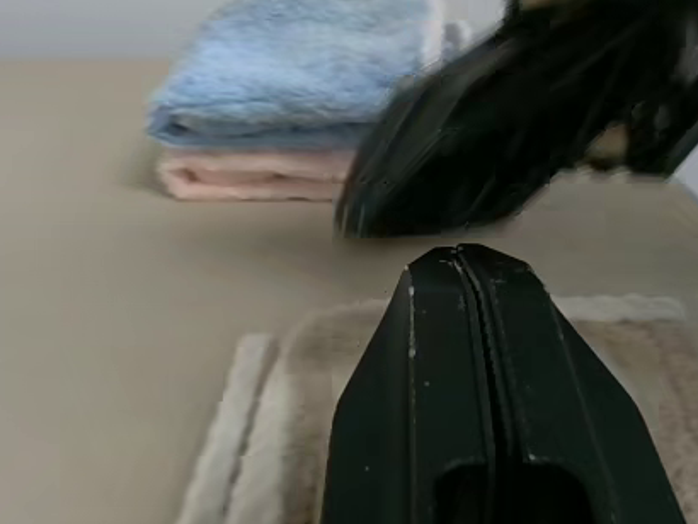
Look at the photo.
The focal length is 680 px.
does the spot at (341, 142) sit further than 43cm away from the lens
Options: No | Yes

No

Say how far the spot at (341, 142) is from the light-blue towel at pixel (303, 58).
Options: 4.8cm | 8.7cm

4.8cm

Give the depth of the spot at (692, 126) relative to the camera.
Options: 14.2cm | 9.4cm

14.2cm

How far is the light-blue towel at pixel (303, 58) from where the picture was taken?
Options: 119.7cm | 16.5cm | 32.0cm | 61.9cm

32.0cm

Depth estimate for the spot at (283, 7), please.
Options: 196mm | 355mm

355mm

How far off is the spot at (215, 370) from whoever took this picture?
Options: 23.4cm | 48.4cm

23.4cm

